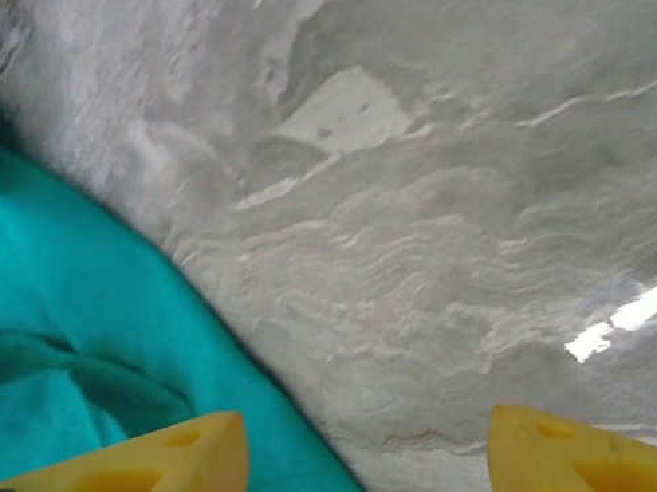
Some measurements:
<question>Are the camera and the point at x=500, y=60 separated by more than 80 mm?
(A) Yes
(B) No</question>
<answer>A</answer>
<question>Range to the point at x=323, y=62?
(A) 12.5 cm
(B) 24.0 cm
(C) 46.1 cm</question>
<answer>A</answer>
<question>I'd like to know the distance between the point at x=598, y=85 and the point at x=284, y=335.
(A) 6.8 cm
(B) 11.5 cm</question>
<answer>B</answer>
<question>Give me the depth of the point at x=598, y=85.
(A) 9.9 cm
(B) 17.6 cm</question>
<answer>A</answer>
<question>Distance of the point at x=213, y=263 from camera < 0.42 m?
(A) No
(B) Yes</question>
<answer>B</answer>
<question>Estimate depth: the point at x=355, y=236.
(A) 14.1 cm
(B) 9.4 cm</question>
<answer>A</answer>
